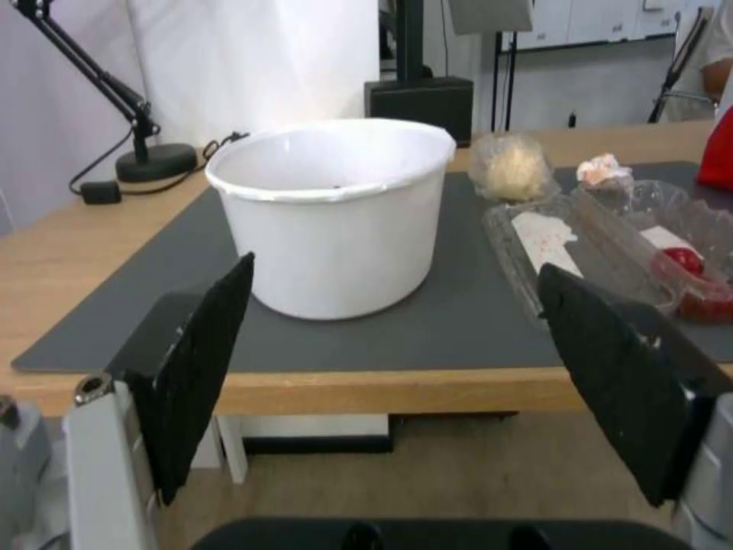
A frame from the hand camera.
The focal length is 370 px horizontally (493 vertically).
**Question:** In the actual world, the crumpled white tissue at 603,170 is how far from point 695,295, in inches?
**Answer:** It's about 10 inches.

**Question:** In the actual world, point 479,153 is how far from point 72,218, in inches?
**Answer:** It's about 23 inches.

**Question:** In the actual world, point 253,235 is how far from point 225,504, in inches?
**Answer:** It's about 40 inches.

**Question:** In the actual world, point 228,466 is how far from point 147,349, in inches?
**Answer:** It's about 50 inches.

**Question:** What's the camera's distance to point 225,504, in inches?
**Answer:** 43 inches from the camera.

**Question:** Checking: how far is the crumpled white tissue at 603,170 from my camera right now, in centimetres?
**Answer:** That's 50 centimetres.

